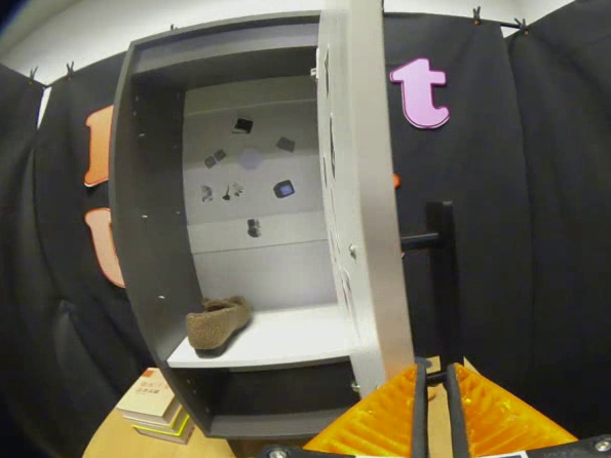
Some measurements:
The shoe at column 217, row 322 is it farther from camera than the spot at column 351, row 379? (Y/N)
N
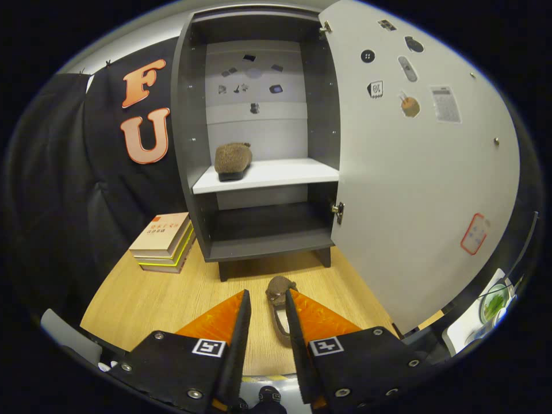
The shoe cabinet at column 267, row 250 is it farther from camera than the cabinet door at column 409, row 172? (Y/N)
Y
